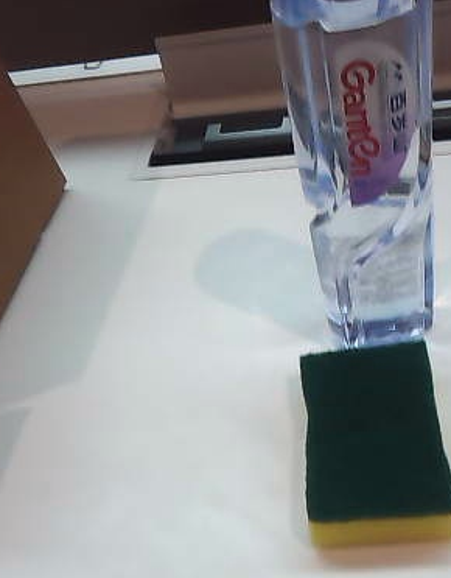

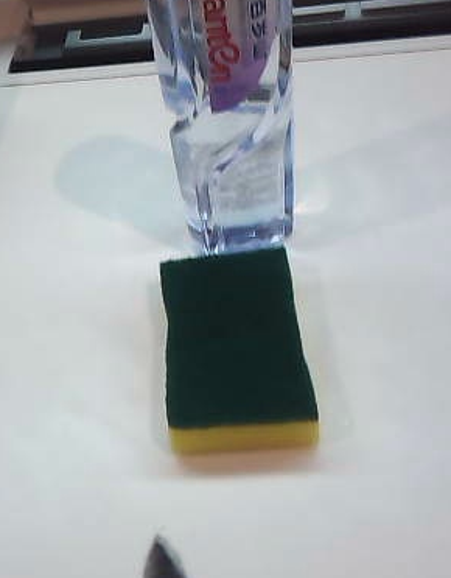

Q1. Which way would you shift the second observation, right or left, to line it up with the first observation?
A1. right

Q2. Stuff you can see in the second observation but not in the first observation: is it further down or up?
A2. down

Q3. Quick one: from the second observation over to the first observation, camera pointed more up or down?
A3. up

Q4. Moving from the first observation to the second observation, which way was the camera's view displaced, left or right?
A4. right

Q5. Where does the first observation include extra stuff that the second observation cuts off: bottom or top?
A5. top

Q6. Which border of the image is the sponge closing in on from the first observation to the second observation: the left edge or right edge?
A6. left edge

